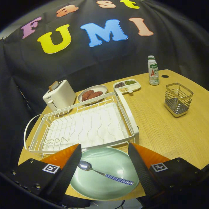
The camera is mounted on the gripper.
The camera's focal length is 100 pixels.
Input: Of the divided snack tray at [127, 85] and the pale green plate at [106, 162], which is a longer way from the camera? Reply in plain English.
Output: It would be the divided snack tray.
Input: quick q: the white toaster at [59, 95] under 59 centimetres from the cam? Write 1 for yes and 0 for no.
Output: 1
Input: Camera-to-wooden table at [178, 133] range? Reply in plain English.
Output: About 19.9 centimetres from the camera.
